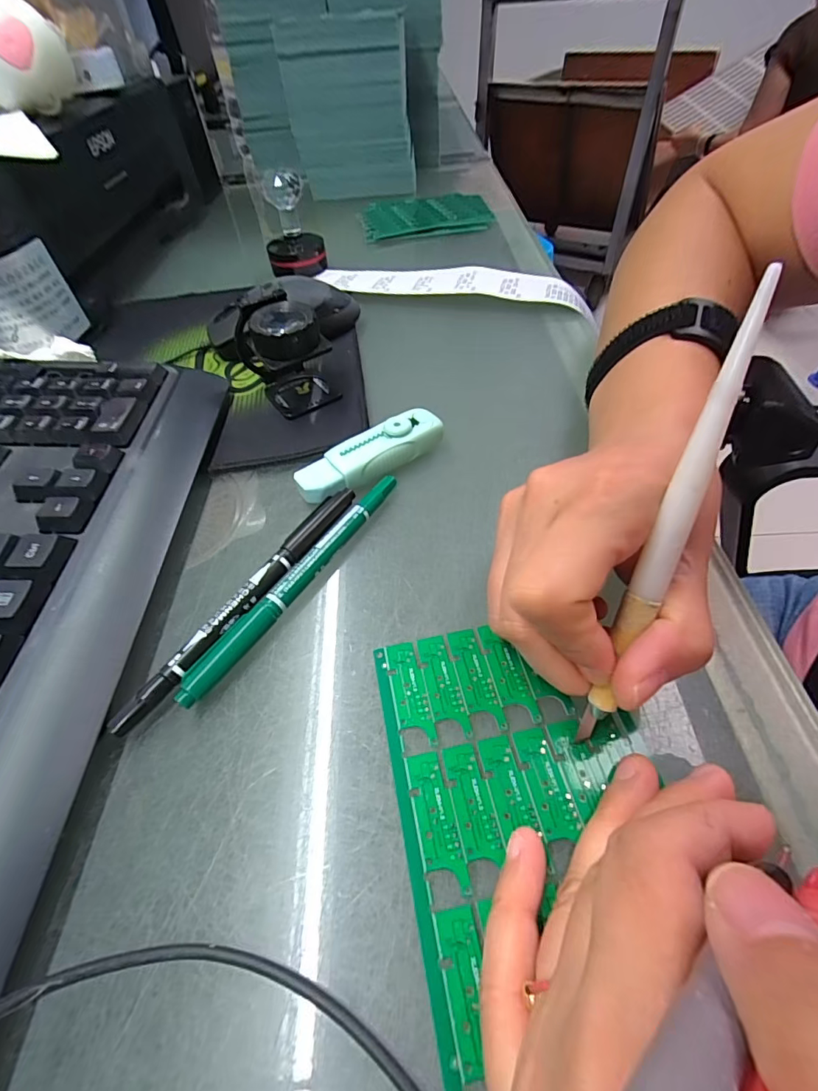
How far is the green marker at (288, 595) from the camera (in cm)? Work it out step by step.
Opposite edges: (395, 483), (177, 703)
Real span across the line of sight ≈ 14.2 cm
Apparent span = √((395 - 177)² + (703 - 483)²) = 310 px
Focal length ≈ 460 px
Distance = focal length × real span / apparent span = 460 × 14.2 / 310 = 21.1 cm
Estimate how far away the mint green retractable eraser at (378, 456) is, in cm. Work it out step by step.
Opposite edges: (299, 491), (440, 419)
Real span across the line of sight ≈ 8.7 cm
Apparent span = √((440 - 299)² + (491 - 419)²) = 158 px
Distance = focal length × real span / apparent span = 460 × 8.7 / 158 = 25.3 cm
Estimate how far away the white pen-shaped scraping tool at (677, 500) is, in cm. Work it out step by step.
Opposite edges: (777, 262), (587, 739)
Real span across the line of sight ≈ 15.4 cm
Apparent span = √((777 - 587)² + (739 - 262)²) = 513 px
Distance = focal length × real span / apparent span = 460 × 15.4 / 513 = 13.8 cm
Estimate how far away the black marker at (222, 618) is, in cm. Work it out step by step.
Opposite edges: (348, 491), (112, 735)
Real span across the line of sight ≈ 15.2 cm
Apparent span = √((348 - 112)² + (735 - 491)²) = 339 px
Distance = focal length × real span / apparent span = 460 × 15.2 / 339 = 20.6 cm
